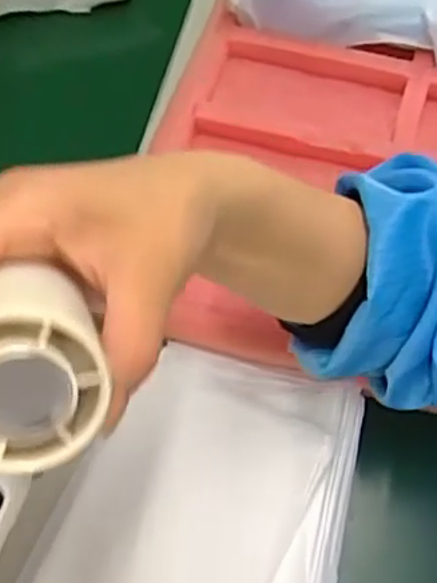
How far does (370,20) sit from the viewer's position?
0.594 meters

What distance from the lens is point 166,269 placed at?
278 mm

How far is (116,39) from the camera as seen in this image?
71.7cm

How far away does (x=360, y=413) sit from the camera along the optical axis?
452 millimetres

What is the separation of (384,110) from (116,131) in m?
0.278

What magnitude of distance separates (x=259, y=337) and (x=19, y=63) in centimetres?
37.9

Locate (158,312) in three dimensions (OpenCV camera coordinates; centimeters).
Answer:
(-2.0, 0.8, 27.6)

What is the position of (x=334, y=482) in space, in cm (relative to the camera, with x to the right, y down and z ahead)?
(6.5, 10.6, 42.5)

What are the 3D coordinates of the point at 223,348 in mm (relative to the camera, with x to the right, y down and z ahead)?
(4, 35, 476)

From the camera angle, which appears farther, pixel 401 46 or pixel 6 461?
pixel 401 46

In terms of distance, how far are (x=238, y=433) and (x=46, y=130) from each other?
0.413 meters

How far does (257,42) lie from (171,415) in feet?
1.023

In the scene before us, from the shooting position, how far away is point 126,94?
0.748m

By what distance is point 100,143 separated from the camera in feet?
2.520

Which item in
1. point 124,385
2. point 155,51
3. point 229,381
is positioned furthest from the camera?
point 155,51

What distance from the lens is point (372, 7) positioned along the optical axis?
0.588m

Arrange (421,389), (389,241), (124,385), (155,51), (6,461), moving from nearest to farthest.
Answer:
(6,461) < (124,385) < (389,241) < (421,389) < (155,51)

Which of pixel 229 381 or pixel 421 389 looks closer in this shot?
pixel 421 389

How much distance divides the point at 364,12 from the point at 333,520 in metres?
0.376

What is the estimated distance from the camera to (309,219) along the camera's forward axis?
1.159ft

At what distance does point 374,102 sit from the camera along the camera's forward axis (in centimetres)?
60.2

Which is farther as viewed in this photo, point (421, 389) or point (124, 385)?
point (421, 389)

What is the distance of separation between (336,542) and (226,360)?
0.127m
